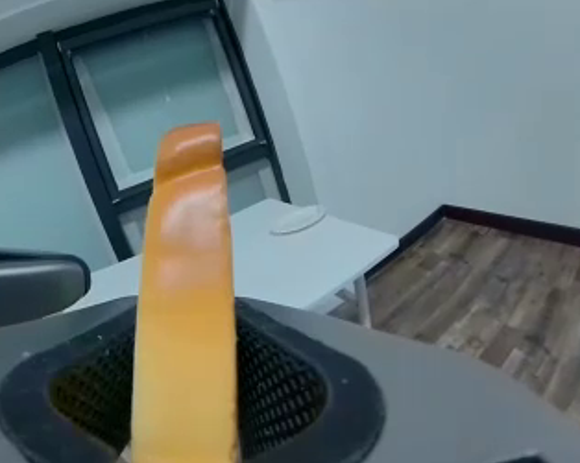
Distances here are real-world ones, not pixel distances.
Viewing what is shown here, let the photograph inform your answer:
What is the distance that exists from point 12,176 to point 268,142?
4.337ft

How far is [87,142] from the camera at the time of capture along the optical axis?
947mm

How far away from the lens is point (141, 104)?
1100 millimetres

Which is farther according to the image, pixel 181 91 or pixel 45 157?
pixel 181 91

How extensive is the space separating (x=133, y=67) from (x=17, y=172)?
78.2 centimetres

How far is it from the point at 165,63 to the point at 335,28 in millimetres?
883

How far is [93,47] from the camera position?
87.8 centimetres

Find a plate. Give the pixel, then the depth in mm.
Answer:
[298,222], 843 mm

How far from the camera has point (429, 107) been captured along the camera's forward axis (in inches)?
65.39

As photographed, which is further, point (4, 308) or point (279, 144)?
point (279, 144)

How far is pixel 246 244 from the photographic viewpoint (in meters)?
0.817

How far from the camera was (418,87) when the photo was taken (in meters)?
1.579

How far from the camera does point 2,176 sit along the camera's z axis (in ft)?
2.690

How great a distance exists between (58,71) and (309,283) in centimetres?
128.8

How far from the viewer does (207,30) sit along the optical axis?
1.155 m

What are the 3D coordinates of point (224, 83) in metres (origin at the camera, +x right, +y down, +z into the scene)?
(-0.308, -0.764, 1.290)

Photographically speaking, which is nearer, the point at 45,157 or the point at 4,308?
the point at 4,308

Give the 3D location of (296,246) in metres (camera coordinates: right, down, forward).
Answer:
(0.017, 0.038, 0.750)
